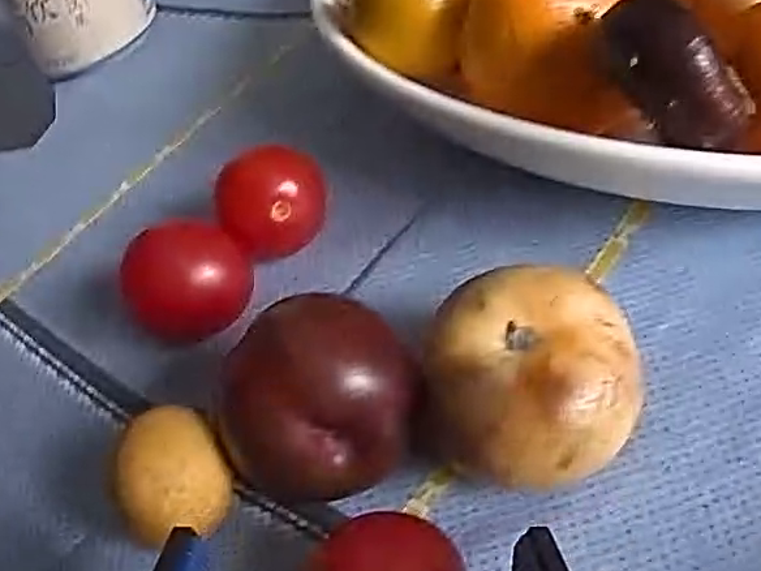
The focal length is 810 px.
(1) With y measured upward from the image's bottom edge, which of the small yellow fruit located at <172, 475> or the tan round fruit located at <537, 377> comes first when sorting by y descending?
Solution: the tan round fruit
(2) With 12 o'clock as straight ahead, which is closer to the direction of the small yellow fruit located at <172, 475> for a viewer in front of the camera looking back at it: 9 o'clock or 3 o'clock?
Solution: 3 o'clock
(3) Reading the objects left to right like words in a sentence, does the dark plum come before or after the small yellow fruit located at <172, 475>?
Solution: after
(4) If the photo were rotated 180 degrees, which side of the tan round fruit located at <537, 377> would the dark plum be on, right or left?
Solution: right
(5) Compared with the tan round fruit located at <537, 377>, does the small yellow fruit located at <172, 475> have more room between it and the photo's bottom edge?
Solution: no
